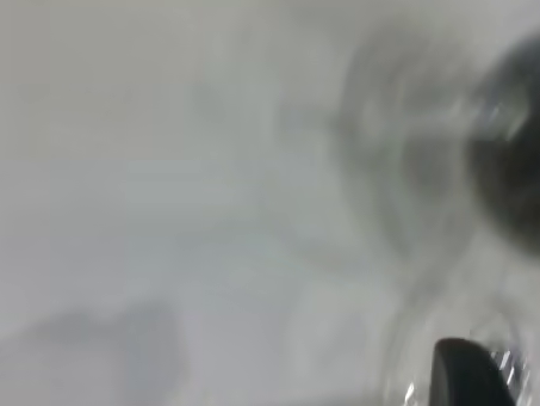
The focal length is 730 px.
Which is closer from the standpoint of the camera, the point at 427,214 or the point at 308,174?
the point at 308,174

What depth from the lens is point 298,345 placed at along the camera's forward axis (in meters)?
0.231

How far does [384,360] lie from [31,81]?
15.1cm

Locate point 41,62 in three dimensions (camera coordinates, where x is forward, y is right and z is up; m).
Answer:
(0.179, -0.055, 0.034)

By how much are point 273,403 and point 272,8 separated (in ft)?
0.402

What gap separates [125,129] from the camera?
0.636ft

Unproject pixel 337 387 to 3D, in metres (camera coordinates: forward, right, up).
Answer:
(0.240, 0.023, -0.061)

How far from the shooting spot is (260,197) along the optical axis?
0.224m

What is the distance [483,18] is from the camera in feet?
1.033

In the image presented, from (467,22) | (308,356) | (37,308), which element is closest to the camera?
(37,308)

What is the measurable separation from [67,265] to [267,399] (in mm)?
77

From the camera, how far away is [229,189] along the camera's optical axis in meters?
0.216

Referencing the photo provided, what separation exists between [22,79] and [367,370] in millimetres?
147

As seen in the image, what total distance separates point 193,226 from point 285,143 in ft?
0.147

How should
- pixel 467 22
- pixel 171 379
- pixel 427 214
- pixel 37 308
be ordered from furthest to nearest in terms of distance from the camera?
pixel 467 22 > pixel 427 214 > pixel 171 379 > pixel 37 308

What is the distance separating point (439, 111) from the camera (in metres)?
0.288

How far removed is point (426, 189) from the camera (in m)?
0.278

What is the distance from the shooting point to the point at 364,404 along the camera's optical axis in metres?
0.248

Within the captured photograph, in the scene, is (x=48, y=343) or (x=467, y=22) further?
(x=467, y=22)

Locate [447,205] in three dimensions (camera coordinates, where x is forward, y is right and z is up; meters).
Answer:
(0.286, 0.070, -0.001)

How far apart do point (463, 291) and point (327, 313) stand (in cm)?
7.7

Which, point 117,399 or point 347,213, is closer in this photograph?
point 117,399

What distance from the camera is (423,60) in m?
0.284
